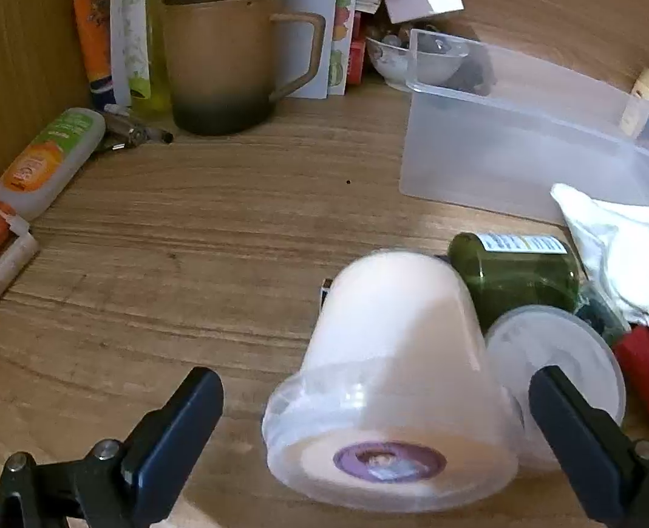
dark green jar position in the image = (516, 270)
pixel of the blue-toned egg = no blue-toned egg visible
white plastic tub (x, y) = (388, 388)
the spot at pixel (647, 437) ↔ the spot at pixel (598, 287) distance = 79 mm
